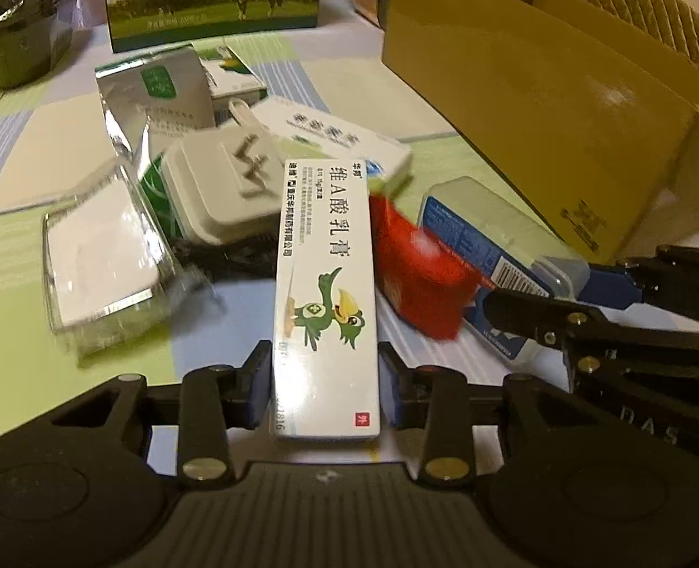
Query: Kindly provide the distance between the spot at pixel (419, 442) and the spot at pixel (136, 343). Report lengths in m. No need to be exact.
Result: 0.13 meters
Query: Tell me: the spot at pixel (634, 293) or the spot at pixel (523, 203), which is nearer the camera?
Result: The spot at pixel (634, 293)
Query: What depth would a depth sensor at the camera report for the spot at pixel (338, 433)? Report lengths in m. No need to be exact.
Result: 0.14 meters
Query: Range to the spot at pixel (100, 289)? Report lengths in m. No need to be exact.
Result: 0.15 meters
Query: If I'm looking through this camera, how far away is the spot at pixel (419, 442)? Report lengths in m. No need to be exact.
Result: 0.16 meters
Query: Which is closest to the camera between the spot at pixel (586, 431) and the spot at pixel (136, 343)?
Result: The spot at pixel (586, 431)
